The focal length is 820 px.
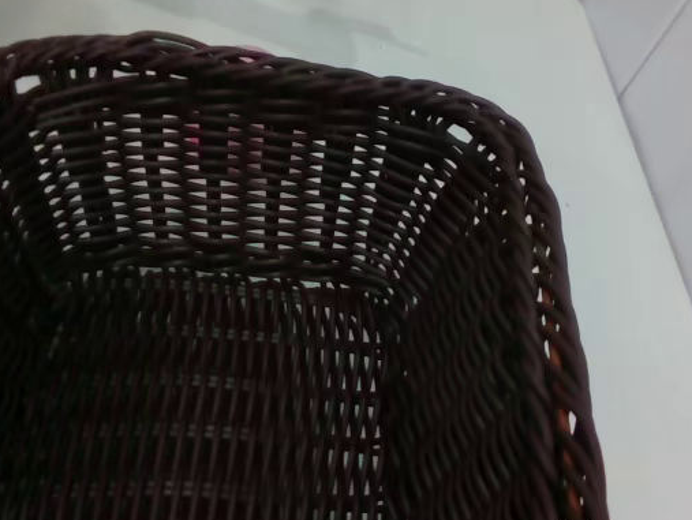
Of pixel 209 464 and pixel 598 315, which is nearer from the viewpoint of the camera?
pixel 209 464

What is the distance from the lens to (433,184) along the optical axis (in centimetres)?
36.2

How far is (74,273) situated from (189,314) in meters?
0.05

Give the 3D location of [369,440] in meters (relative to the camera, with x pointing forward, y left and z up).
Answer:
(0.354, -0.010, -0.077)

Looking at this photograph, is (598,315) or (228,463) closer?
(228,463)

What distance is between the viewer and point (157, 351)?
1.155ft

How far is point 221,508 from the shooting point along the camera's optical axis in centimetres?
31.1

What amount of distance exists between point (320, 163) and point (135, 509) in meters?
0.16

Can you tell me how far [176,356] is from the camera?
0.35 metres

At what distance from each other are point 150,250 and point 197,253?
0.02 metres

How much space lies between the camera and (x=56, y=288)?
0.36 metres

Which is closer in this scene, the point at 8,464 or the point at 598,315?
the point at 8,464

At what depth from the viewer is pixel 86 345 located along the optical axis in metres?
0.34

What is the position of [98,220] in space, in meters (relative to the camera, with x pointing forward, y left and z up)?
(0.359, 0.106, 0.017)

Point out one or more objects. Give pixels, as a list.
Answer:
- basket (317, 78)

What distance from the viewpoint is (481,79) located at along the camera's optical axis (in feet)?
2.02

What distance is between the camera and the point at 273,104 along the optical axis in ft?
1.10

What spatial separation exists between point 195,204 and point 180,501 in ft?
0.42
